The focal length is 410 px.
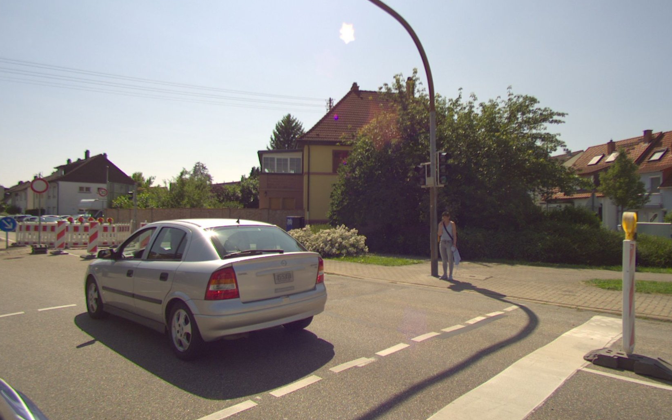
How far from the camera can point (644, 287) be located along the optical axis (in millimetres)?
8266

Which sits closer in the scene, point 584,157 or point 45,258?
point 45,258

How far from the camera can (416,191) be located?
19.7 metres

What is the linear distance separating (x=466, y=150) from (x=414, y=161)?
2.17 m

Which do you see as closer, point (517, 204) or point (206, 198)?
point (517, 204)

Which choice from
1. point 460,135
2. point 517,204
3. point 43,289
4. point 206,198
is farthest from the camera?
point 206,198

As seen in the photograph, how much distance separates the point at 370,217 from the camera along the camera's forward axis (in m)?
17.8

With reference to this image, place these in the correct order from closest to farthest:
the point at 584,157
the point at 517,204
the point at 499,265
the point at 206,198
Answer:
the point at 499,265 < the point at 517,204 < the point at 206,198 < the point at 584,157

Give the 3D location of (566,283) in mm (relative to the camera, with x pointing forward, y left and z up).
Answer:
(9088, -5233, -1631)

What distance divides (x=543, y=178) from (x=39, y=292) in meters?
17.3

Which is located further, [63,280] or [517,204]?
[517,204]

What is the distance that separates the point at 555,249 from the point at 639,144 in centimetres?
3449

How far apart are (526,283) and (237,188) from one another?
145ft

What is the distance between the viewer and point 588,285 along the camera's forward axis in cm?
875

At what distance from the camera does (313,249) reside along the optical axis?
189 inches

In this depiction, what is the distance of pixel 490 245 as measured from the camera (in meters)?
15.4

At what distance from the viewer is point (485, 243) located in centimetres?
1534

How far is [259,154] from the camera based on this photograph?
1098 inches

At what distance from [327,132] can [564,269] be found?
18770mm

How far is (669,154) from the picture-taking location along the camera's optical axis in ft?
117

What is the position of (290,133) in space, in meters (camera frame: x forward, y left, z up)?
(59.66, 6.61, 10.86)

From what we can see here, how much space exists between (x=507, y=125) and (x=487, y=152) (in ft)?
6.76

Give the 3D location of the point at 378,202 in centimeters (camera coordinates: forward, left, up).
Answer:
(1776, -187, 32)
